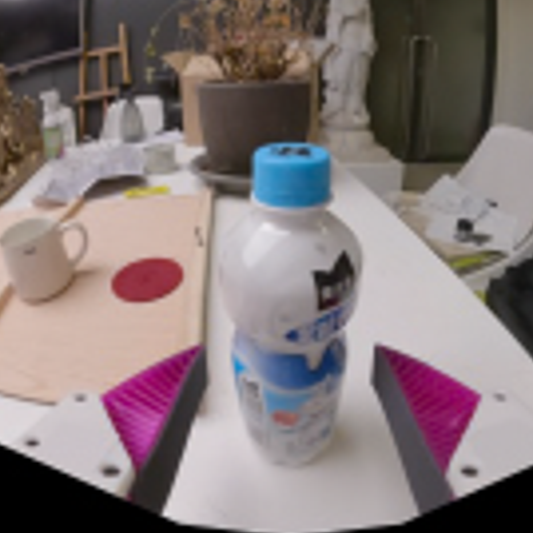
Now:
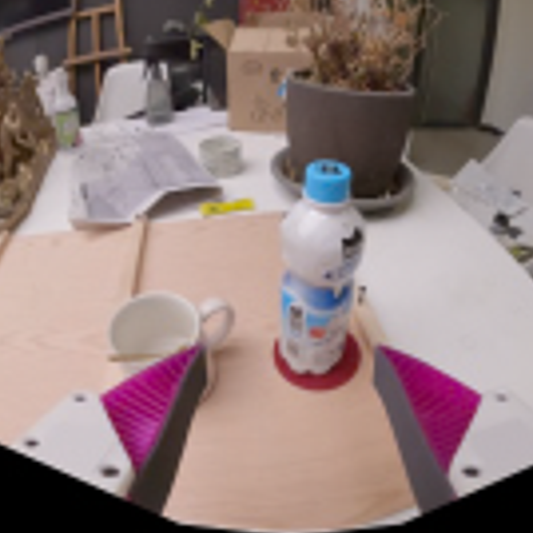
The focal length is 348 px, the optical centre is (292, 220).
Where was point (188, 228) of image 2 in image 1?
[110, 205]
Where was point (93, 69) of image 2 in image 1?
[101, 105]
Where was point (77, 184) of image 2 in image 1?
[48, 180]
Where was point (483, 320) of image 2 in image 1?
hidden
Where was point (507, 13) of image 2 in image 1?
[505, 39]
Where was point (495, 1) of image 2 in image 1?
[493, 28]
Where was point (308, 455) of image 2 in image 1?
[95, 343]
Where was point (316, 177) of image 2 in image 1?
moved
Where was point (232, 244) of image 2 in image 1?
[134, 214]
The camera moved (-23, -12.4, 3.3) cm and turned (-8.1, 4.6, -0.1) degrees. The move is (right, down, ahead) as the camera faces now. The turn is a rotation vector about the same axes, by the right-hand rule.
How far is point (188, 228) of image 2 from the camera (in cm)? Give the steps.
In image 1: (110, 205)
Lens distortion: too large to triangulate
Depth ~ 52.2 cm
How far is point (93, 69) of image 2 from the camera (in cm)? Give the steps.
In image 1: (101, 105)
Lens distortion: too large to triangulate
Depth ~ 200.2 cm
